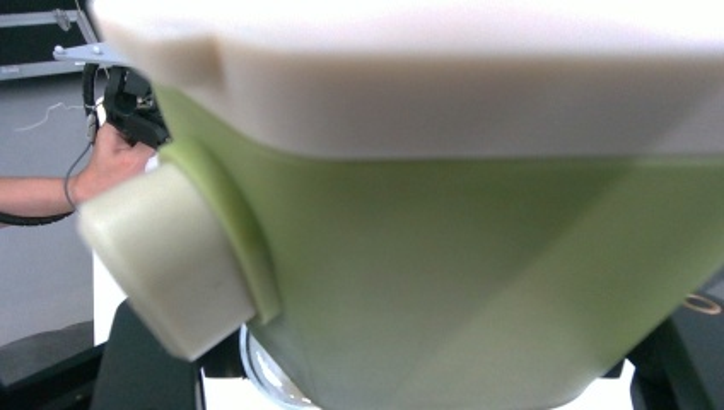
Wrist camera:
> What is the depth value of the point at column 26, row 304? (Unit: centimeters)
102.2 centimeters.
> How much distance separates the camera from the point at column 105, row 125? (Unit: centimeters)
41.7 centimeters.
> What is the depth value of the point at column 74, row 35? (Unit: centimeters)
157.5 centimeters.
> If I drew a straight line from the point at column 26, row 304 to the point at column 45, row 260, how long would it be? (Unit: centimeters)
13.5 centimeters.
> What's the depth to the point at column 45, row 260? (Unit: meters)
1.098 meters.
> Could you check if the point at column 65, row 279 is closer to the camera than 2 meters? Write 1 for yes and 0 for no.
1
